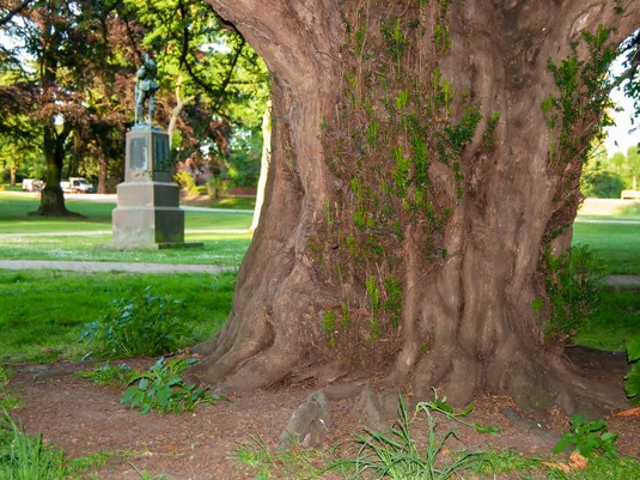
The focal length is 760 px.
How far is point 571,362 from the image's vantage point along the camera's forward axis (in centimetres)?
514

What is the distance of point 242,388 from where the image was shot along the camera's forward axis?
4980mm

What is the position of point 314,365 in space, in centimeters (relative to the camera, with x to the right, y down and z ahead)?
(-4, 81, 496)

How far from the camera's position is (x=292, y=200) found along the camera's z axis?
17.9ft

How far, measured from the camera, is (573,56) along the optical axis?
4666 millimetres

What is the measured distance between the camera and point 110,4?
426 inches

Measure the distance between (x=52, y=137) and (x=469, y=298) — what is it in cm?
4137

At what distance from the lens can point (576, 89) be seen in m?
4.66

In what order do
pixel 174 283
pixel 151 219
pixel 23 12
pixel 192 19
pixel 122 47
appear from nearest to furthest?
pixel 192 19 → pixel 174 283 → pixel 151 219 → pixel 122 47 → pixel 23 12

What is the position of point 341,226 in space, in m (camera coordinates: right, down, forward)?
(0.13, -0.08, 4.76)

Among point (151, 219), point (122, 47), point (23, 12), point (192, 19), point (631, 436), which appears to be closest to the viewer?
point (631, 436)

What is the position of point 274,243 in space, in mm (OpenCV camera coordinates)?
(-328, 26, 5539)

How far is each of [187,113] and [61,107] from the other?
6203 millimetres

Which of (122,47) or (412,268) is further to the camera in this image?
(122,47)

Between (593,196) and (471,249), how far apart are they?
2779 inches

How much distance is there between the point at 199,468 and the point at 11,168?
8053 centimetres

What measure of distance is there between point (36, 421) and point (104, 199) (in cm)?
5749

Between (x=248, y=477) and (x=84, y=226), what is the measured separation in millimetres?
34321

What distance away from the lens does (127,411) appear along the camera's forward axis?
4629 millimetres

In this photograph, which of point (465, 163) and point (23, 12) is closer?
point (465, 163)

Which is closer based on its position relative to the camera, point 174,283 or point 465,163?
point 465,163

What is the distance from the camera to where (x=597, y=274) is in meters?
5.09

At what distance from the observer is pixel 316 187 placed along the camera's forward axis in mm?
4919
